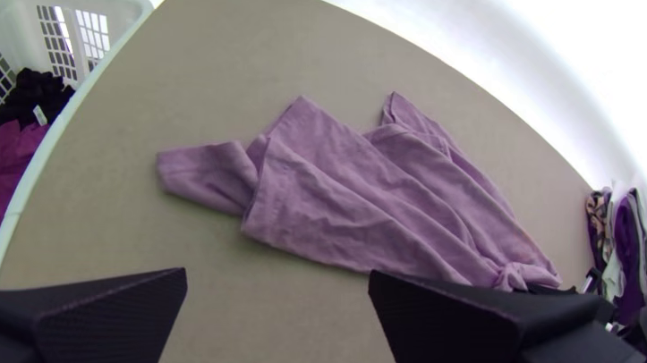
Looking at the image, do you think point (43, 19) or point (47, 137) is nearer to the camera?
point (47, 137)

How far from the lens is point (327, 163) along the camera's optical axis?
0.985 ft

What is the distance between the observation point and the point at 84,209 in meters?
0.21

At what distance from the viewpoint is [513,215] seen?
0.39 m

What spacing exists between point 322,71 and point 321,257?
218 millimetres

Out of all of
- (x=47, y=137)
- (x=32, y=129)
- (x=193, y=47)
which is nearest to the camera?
(x=47, y=137)

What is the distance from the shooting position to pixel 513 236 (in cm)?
35.0

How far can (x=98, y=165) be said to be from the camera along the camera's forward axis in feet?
0.75

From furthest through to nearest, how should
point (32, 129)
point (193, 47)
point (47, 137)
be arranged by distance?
point (32, 129)
point (193, 47)
point (47, 137)

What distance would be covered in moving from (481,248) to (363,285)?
0.17 metres

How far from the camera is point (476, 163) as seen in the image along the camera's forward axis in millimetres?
399

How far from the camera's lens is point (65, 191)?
0.21 metres

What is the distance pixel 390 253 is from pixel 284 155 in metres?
0.14

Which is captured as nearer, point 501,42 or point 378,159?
point 378,159

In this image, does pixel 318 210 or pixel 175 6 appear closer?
pixel 318 210

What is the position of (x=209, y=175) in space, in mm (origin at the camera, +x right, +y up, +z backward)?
(-97, 6, -252)

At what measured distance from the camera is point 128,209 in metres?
0.23

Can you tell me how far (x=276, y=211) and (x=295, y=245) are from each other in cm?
3.5

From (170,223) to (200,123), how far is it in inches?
4.05

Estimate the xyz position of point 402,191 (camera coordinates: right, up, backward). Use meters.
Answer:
(0.084, -0.010, -0.321)

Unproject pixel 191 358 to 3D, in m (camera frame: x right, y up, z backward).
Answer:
(-0.103, -0.145, -0.205)

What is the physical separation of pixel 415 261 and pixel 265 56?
0.28 meters

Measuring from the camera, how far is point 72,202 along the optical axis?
0.21 m
